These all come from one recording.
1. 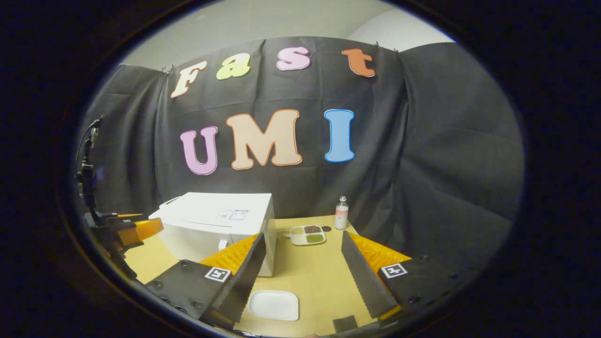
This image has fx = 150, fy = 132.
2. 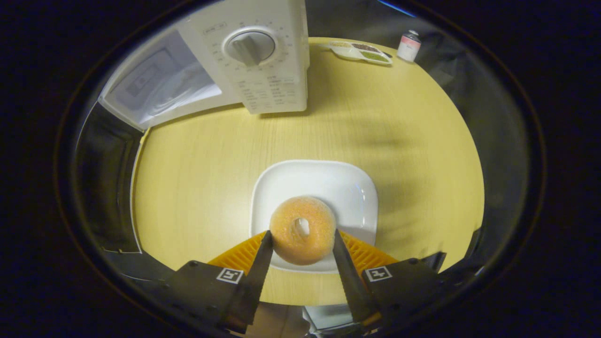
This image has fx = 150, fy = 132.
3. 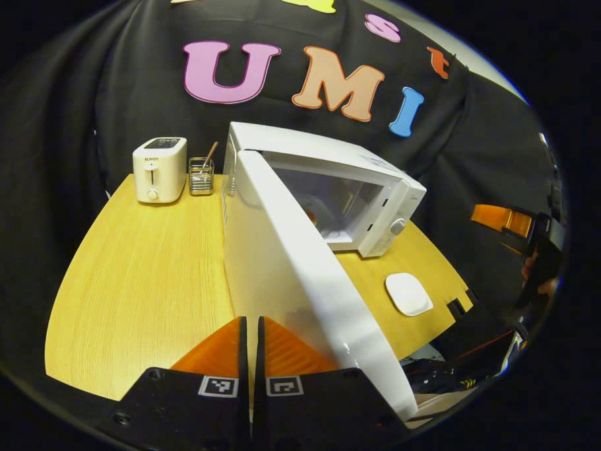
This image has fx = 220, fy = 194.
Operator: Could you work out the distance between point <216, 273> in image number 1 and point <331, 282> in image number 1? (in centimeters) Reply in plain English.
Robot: Around 47.1 cm, point to point.
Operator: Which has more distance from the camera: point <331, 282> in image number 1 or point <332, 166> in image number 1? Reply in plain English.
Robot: It would be point <332, 166> in image number 1.
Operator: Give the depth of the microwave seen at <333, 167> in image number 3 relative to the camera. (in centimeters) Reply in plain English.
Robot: I'd say 33.6 cm.
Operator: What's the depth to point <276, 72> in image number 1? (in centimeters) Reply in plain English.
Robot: Roughly 60.7 cm.
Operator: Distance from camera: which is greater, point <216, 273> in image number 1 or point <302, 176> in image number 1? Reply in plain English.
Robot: Point <302, 176> in image number 1 is the farther one.
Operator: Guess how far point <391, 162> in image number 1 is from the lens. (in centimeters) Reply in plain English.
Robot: Depth: 75.2 cm.
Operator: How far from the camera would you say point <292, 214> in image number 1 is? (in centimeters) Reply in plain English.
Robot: 81.5 cm from the camera.
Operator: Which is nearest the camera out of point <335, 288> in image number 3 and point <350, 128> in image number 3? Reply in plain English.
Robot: Point <335, 288> in image number 3 is closer.
